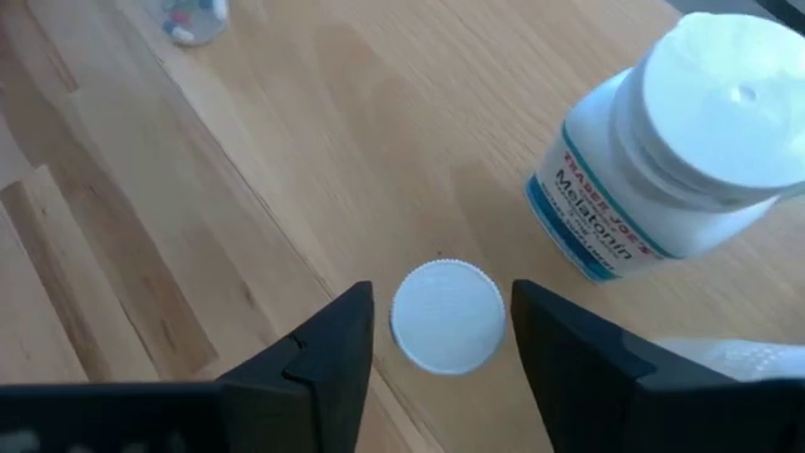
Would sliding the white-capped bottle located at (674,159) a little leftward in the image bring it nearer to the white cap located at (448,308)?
yes

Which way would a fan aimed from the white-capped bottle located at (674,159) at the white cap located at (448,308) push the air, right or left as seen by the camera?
left

